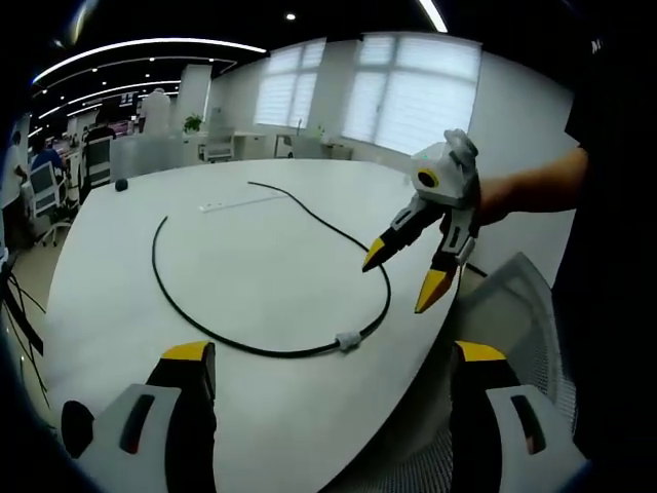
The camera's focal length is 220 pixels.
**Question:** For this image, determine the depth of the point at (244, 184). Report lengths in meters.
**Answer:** 0.745 m

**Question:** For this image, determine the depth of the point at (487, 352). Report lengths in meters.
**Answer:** 0.078 m

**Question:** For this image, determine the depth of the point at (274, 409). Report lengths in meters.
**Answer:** 0.174 m

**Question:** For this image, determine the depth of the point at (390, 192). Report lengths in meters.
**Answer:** 1.096 m

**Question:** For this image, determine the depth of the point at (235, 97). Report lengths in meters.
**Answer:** 4.577 m

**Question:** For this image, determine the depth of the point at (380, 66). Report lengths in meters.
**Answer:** 2.149 m

